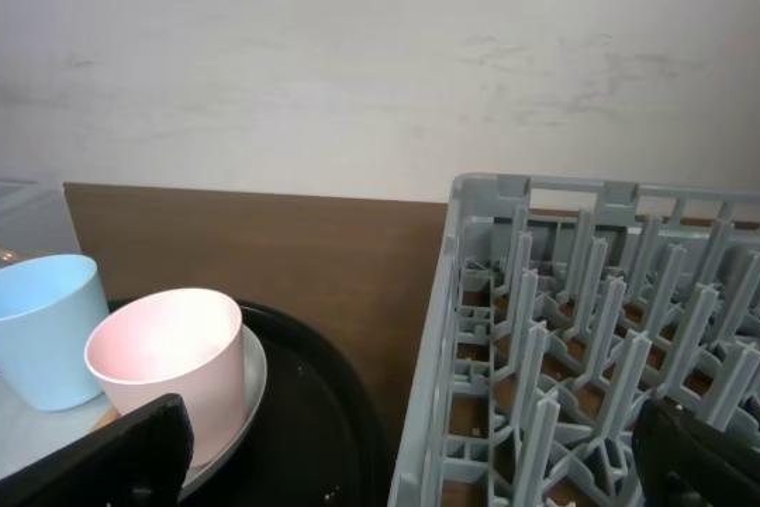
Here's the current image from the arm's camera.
Operator: In the camera image, which way should you move to go from the pink cup at <163, 347> toward the light blue cup at <23, 323>, right or left?
[a] right
[b] left
Robot: [b] left
Operator: Which direction, right or left, in the image should the pink cup at <163, 347> be carried to place it onto the light blue cup at <23, 323>?
[a] right
[b] left
Robot: [b] left
Operator: Is the strip of image to the left of the plate at <10, 434> narrower than the strip to its right?
[a] no
[b] yes
Robot: [b] yes
